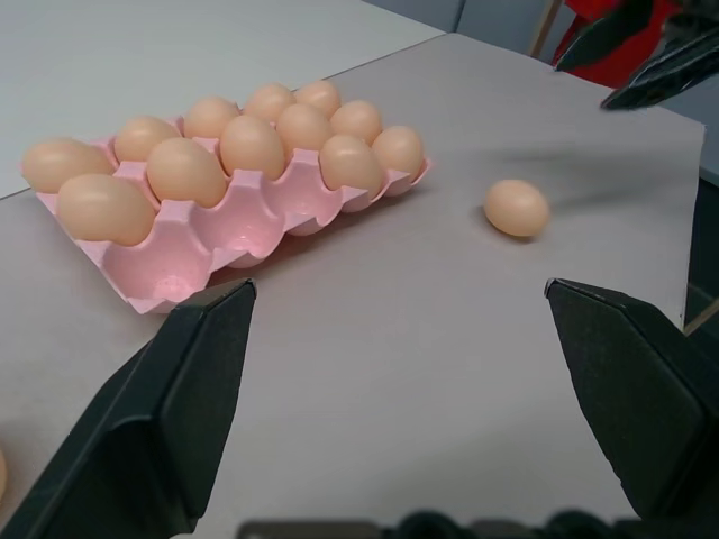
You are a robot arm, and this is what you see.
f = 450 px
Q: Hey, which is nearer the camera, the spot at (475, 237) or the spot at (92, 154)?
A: The spot at (92, 154), by the look of it.
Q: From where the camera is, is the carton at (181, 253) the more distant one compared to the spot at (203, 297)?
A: Yes.
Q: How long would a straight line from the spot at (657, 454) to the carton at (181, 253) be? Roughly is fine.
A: They're about 22 cm apart.
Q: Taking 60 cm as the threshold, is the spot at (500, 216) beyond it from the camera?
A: No.
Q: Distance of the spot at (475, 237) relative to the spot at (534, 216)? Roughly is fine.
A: That's roughly 4 cm.
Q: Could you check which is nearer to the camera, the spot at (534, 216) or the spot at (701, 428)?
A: The spot at (701, 428), it seems.
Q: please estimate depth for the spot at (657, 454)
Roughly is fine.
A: Looks like 7 cm.
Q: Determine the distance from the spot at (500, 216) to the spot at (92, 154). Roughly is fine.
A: Approximately 26 cm.
